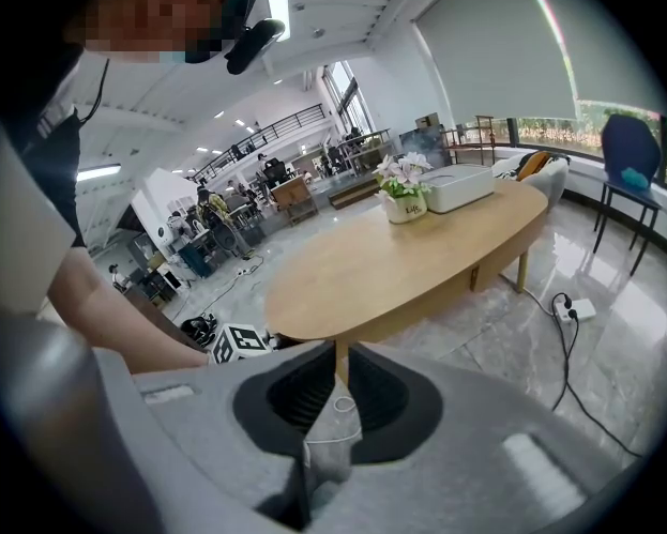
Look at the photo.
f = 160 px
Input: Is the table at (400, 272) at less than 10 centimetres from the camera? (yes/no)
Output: No.
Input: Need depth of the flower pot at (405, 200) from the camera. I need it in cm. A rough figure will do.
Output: 42 centimetres.
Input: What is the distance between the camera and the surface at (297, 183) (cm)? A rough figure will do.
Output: 260 centimetres.
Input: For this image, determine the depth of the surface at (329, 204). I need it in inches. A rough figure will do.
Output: 127 inches.
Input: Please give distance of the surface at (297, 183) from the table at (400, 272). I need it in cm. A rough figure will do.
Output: 282 centimetres.
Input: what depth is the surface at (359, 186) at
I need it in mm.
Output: 2802 millimetres.
